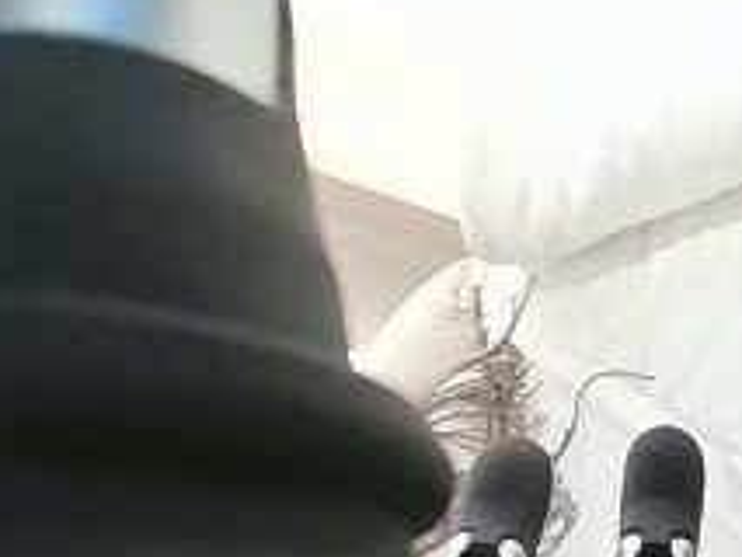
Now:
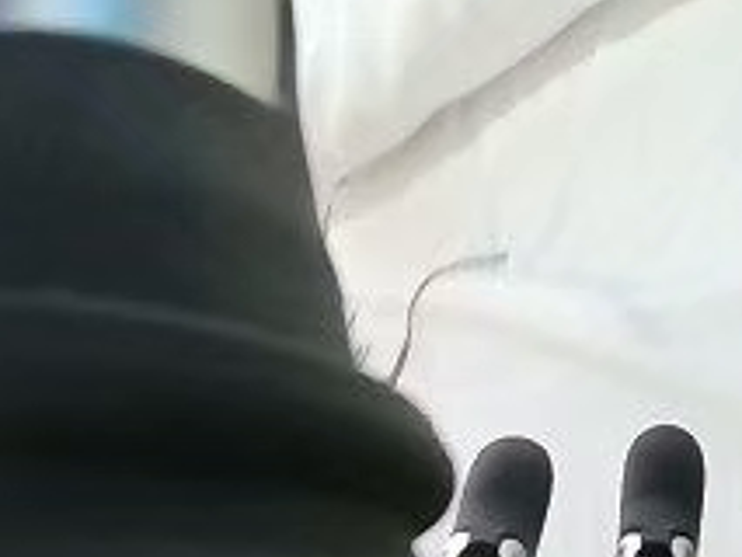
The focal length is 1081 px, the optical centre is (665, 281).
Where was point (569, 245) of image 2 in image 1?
[694, 393]
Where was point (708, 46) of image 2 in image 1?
out of view
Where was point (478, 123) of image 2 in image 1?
[646, 254]
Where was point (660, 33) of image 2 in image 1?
out of view
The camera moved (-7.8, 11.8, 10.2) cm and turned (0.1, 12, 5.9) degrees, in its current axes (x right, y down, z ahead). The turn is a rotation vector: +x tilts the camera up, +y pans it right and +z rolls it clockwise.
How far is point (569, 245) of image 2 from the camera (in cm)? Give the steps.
In image 1: (694, 393)
Lens distortion: small
With the camera's turn undone = (694, 393) rotated by (-0.1, -12, -5.9) degrees = (478, 405)
Disparity in y = 405 - 245 = 160 px
Pixels from centre = 405 - 281 = 124 px
Depth = (focal length * move down - pixels from centre * move ahead) / disparity = (1081 * 11.8 - 124 * 10.2) / 160 = (12755.8 - 1264.8) / 160 = 11491 / 160 = 71.8 cm
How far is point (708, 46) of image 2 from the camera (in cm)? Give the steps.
In image 1: out of view, so can't triangulate
Estimated depth ~ 64.0 cm
